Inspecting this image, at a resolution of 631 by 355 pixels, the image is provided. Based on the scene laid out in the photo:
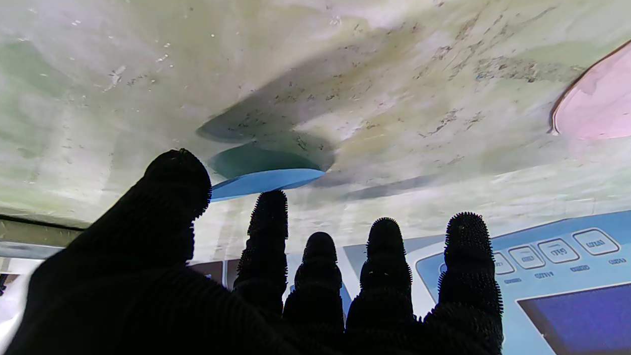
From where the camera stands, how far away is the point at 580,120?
110mm

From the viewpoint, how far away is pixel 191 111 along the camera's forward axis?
0.331ft

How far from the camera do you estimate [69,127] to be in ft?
0.35

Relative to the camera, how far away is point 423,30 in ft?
0.24

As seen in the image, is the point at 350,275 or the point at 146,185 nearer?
the point at 146,185

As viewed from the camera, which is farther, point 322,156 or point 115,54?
point 322,156

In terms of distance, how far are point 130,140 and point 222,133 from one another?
4.1cm

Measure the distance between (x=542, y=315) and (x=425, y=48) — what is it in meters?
0.38

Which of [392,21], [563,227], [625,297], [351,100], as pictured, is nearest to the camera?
[392,21]

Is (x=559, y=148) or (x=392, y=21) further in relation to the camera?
(x=559, y=148)

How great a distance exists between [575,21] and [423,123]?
0.05 metres

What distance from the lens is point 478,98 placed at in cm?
9.9

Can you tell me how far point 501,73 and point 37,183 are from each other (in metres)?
0.23

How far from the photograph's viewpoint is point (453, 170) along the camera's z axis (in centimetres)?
14.9

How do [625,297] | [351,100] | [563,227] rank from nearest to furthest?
[351,100]
[625,297]
[563,227]

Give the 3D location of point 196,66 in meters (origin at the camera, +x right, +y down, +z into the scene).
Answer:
(-0.036, -0.034, 0.084)

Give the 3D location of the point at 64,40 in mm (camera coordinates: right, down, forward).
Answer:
(-70, -38, 74)

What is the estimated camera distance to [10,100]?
93 millimetres

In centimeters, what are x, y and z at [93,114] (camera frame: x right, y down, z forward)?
(-8.3, -2.4, 10.1)

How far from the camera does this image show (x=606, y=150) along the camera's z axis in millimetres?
132

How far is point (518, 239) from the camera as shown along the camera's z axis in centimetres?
35.5

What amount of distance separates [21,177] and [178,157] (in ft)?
0.41

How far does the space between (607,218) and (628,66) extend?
0.34 metres
